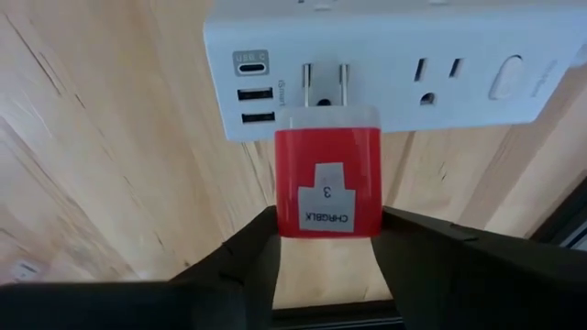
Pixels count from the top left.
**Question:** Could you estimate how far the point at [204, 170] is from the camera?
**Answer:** 0.18 m

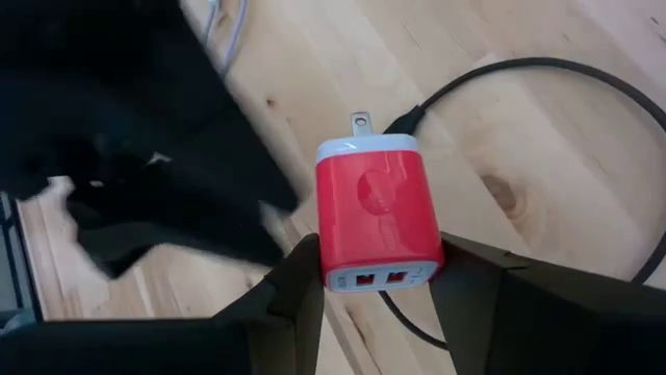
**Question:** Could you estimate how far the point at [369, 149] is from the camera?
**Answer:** 0.09 m

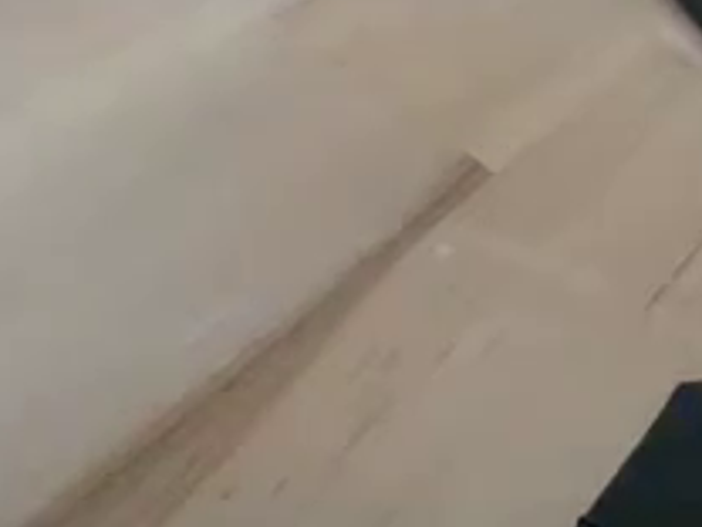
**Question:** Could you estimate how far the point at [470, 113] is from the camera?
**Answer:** 0.16 m

